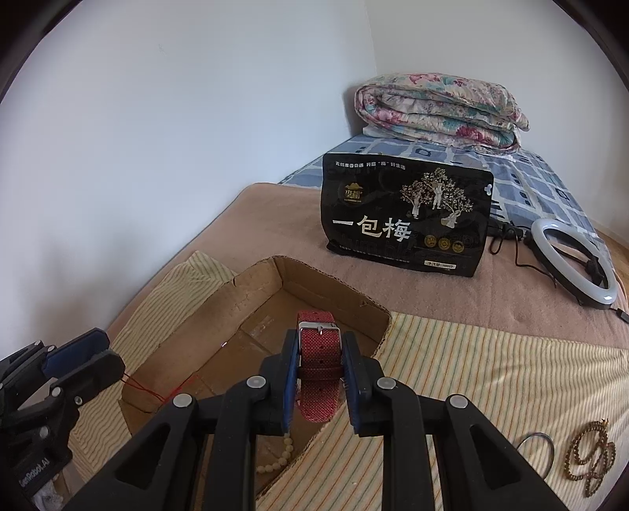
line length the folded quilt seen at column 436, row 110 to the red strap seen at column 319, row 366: 104 centimeters
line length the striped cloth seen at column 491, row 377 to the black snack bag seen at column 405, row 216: 23 centimeters
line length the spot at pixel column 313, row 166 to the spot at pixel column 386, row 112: 45 centimeters
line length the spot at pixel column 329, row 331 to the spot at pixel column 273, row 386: 4 centimeters
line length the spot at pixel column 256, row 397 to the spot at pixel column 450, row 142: 108 centimeters
